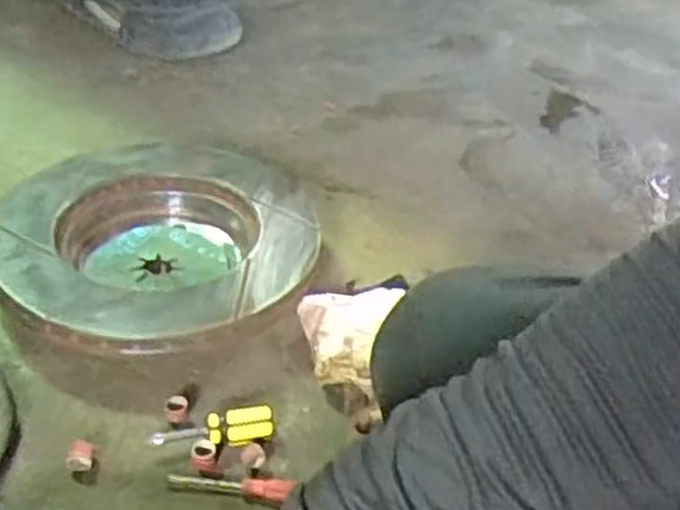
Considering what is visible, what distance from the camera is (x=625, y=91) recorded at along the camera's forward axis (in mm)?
1108

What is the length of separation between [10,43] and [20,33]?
0.02 metres

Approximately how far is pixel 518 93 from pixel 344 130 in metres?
0.25

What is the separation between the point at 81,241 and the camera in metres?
0.71

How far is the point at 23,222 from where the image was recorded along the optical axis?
0.69 meters

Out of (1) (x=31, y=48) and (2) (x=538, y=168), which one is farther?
(1) (x=31, y=48)

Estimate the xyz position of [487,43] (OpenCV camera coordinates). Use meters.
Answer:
(0.211, -0.302, 1.214)

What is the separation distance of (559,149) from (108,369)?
55.5cm

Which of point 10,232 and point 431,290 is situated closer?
point 431,290

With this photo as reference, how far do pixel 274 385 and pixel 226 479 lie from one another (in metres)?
0.09

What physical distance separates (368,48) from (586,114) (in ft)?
0.99

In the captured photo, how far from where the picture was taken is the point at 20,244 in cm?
66.1

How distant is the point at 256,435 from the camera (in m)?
0.57

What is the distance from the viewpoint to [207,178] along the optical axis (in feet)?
2.48

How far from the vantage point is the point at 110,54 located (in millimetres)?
1025

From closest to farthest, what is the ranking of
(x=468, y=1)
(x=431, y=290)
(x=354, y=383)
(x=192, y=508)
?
(x=431, y=290)
(x=192, y=508)
(x=354, y=383)
(x=468, y=1)

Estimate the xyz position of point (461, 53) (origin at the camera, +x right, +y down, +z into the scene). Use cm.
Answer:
(16.6, -27.5, 116.1)

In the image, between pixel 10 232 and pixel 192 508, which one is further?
pixel 10 232

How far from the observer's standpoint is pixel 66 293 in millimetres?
615

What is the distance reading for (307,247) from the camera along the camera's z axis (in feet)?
2.21

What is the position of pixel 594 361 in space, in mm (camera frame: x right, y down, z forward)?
(86, 36, 289)

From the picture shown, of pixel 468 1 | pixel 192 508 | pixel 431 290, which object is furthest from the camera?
pixel 468 1

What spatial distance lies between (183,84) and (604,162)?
48.3 cm
